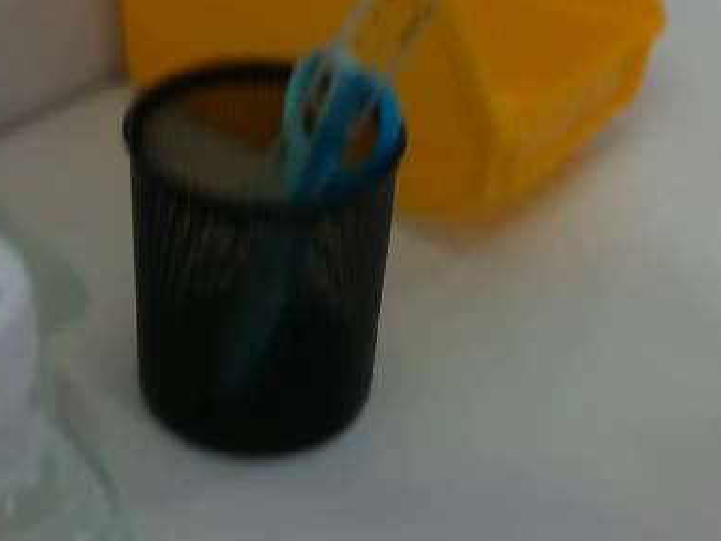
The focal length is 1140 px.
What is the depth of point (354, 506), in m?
0.350
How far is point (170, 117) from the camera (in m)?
0.357
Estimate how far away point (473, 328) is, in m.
0.421
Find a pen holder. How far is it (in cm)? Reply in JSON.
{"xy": [258, 287], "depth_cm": 32.7}
